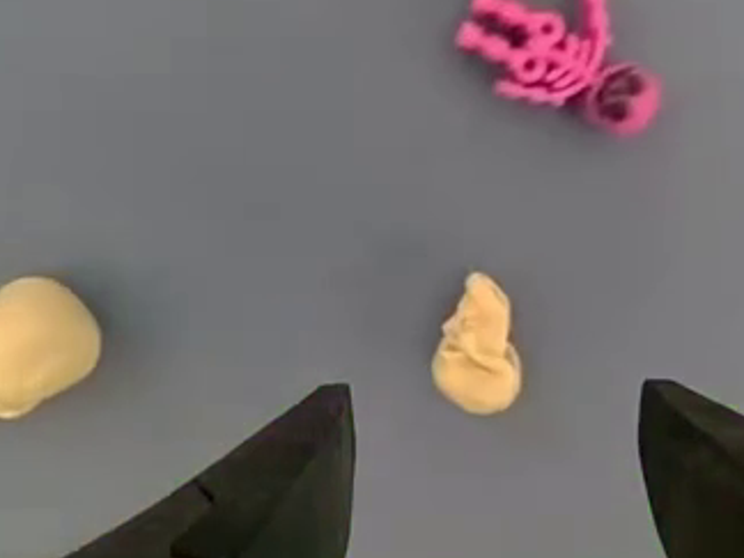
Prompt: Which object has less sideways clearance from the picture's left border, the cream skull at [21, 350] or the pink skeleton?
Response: the cream skull

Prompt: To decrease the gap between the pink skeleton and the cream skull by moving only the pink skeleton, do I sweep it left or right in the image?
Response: left

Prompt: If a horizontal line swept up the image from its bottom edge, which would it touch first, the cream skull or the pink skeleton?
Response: the cream skull

